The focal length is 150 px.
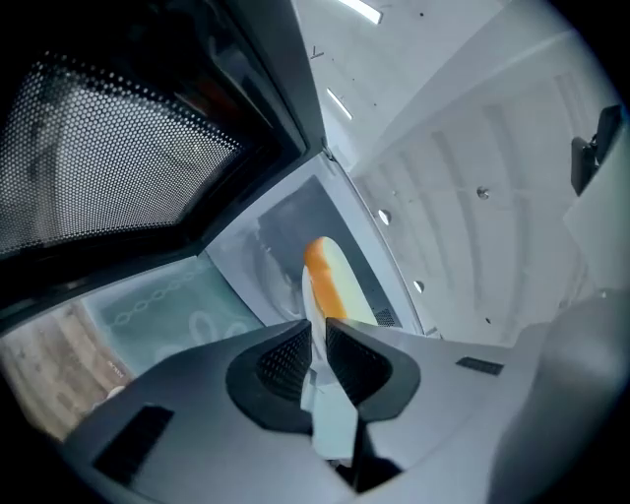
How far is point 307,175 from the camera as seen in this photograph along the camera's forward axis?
0.550 feet

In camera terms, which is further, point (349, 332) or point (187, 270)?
point (187, 270)

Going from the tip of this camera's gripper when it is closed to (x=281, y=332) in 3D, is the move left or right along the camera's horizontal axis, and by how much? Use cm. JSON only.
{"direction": "left", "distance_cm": 2.9}

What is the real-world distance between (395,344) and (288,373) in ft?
0.20

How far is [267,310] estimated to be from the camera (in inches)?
9.25

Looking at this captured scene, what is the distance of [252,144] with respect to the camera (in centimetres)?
10.5

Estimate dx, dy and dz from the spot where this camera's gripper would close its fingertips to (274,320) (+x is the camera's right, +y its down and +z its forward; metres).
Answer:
(-0.083, 0.069, 0.130)

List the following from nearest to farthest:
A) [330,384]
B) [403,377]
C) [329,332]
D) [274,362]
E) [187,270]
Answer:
[403,377]
[274,362]
[329,332]
[187,270]
[330,384]

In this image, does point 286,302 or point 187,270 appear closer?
point 187,270

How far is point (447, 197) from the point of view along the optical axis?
8.211ft

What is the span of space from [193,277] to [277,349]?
198 millimetres

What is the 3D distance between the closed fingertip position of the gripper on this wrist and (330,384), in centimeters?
26.3

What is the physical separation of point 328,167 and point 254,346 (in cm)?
17.8

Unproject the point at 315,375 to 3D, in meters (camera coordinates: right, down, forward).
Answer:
(-0.003, 0.267, 0.261)

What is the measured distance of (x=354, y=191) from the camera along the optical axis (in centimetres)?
16.5

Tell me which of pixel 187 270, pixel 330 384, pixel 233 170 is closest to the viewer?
pixel 233 170

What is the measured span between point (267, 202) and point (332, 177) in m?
0.09

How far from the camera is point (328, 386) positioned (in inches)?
9.68

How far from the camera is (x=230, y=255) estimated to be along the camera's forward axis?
21.5 centimetres

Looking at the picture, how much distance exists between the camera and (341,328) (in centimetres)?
8.3

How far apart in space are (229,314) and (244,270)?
76 mm

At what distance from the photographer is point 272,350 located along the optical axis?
0.203 feet

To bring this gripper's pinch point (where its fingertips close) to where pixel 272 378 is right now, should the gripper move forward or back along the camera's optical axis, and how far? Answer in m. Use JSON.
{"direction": "back", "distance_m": 0.050}

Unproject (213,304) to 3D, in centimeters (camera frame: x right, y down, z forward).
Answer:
(-15.5, 8.1, 18.8)

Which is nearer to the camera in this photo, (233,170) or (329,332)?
(329,332)

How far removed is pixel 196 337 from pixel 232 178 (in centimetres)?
19.4

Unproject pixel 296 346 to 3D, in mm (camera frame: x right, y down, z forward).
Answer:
(-12, 60, 82)
